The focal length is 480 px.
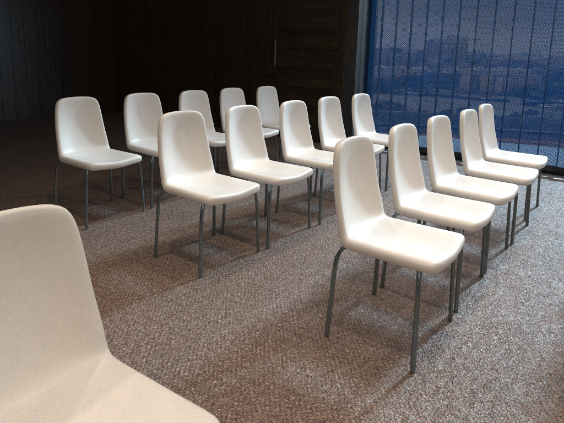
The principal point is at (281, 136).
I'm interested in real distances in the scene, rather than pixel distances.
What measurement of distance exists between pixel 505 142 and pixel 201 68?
4954 millimetres

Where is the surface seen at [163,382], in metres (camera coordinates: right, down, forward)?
(-0.46, 0.96, 1.89)

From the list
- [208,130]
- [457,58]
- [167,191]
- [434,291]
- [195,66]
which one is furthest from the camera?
[195,66]

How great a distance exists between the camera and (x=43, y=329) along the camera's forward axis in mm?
1211

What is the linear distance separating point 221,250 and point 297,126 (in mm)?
1370

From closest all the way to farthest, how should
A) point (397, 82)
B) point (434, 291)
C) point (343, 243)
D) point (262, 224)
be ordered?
point (343, 243) → point (434, 291) → point (262, 224) → point (397, 82)

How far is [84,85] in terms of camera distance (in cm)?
930

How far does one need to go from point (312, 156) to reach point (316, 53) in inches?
130

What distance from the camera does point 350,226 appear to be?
2245 mm

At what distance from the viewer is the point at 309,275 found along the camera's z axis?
9.34 feet

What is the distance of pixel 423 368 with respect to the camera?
2.03 metres

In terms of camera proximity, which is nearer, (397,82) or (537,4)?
(537,4)

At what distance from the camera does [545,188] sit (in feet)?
16.3

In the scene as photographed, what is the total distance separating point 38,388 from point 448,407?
1.43 m

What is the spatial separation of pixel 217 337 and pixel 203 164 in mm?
1283

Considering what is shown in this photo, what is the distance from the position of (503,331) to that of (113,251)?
2.29m

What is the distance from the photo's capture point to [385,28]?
6.49 metres

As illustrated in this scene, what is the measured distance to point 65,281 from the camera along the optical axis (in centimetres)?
125

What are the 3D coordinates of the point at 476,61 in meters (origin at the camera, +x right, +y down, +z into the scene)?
(2.35, -0.91, 5.84)

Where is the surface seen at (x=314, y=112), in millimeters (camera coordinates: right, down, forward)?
(483, -359, 7120)

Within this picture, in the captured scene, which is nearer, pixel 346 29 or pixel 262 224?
pixel 262 224

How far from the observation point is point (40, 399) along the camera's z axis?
1.14 meters

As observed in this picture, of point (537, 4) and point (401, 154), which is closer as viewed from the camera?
point (401, 154)
